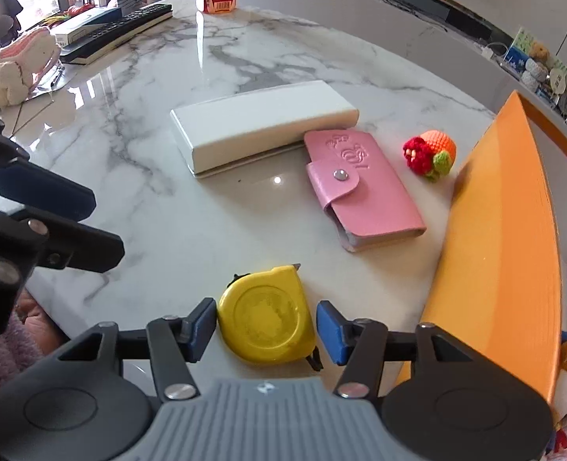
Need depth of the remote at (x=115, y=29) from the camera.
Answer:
12.7 in
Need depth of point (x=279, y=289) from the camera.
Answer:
5.2 in
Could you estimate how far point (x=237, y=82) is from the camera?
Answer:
11.9 in
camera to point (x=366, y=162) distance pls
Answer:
8.9 in
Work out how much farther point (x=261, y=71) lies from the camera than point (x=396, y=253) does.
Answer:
4.5 in
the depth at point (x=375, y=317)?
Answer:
7.1 in
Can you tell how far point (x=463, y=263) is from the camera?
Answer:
6.5 in
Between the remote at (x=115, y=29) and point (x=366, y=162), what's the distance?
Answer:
16.7 in
